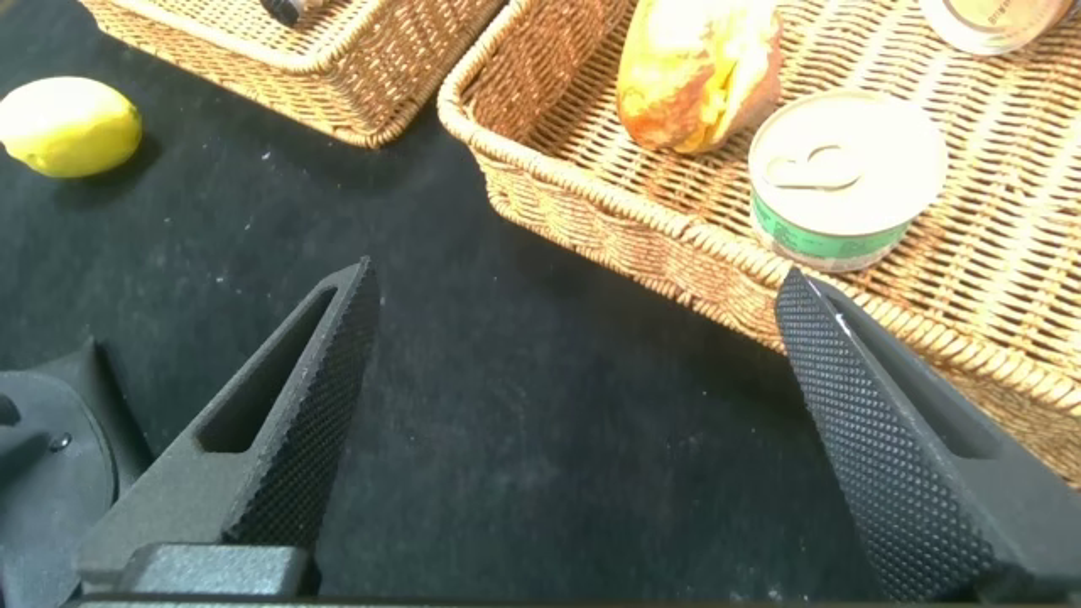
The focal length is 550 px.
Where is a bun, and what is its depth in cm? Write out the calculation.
Location: (693, 68)
Opposite edges: (617, 76), (776, 76)
Span in pixels = 776 - 617 = 159 px
Physical span ~ 6.5 cm
Depth = focal length * physical span / span in pixels = 550 * 6.5 / 159 = 22.5 cm
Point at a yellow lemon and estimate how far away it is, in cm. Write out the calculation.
Location: (68, 127)
Opposite edges: (71, 76), (71, 178)
Span in pixels = 178 - 76 = 102 px
Physical span ~ 6.9 cm
Depth = focal length * physical span / span in pixels = 550 * 6.9 / 102 = 37.2 cm
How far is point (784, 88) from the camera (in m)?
0.272
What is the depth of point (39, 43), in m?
0.530
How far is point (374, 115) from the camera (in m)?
0.326
